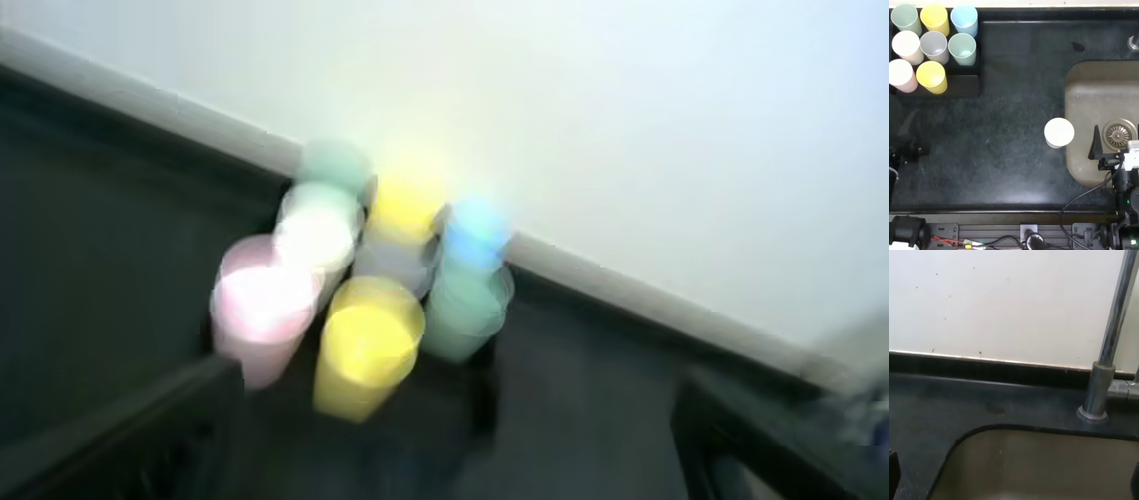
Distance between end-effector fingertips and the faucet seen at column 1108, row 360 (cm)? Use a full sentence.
The faucet seen at column 1108, row 360 sits 32.9 cm from the gripper's fingertips.
